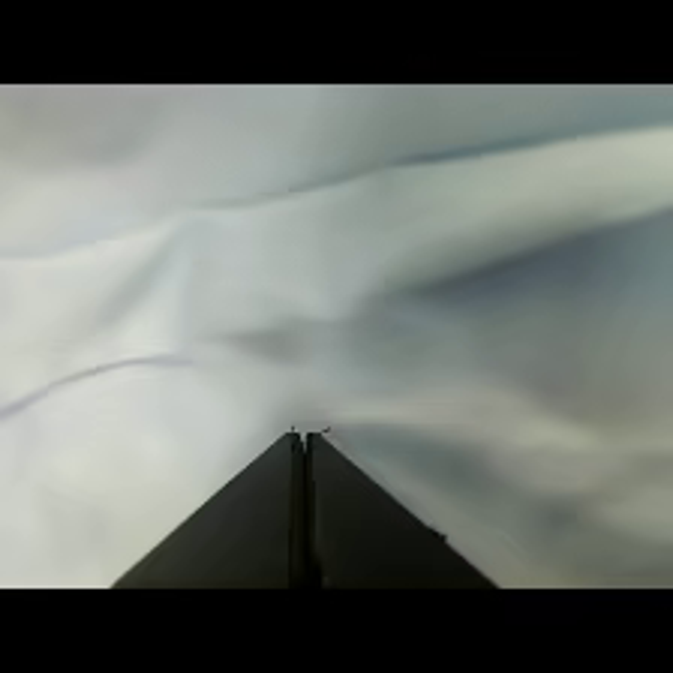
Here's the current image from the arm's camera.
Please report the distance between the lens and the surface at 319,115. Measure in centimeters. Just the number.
22.5
